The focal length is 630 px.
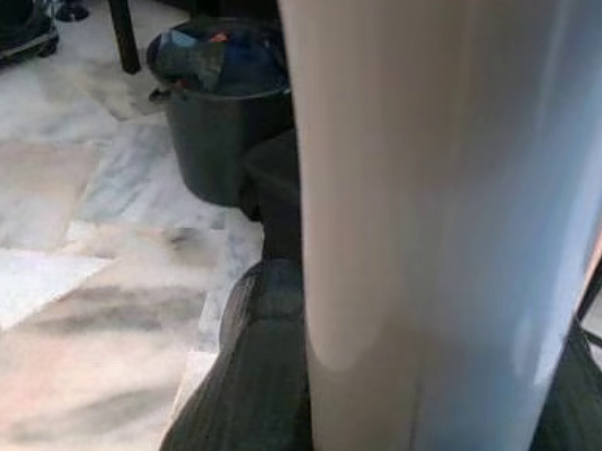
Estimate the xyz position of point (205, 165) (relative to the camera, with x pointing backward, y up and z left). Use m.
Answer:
(-1.148, 0.107, 0.170)

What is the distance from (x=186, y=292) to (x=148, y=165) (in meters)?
0.35

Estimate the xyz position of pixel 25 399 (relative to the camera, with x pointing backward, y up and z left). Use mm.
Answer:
(-903, -250, 393)

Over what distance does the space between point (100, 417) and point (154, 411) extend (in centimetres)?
7.4

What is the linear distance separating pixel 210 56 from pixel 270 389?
1101mm

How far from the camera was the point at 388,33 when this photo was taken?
54mm

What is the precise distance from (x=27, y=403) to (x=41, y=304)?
0.18m

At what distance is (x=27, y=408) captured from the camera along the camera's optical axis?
35.18 inches

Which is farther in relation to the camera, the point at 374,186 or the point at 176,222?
the point at 176,222

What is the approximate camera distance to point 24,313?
1008 millimetres

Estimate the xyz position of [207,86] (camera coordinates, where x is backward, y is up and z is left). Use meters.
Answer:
(-1.075, 0.232, 0.156)

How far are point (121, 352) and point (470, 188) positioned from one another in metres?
0.97

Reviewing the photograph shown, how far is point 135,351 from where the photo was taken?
963mm

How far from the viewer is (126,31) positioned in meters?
1.47

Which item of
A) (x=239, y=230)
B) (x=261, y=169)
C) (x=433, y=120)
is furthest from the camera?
(x=239, y=230)

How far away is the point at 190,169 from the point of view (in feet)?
3.87

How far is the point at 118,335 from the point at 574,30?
39.32 inches

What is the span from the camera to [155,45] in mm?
1122

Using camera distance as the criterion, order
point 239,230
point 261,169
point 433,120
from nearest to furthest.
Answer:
1. point 433,120
2. point 261,169
3. point 239,230

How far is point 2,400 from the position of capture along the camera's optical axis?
90.1 centimetres

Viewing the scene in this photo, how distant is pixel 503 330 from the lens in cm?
5.9

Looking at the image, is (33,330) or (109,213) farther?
(109,213)

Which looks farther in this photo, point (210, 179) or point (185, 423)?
point (210, 179)
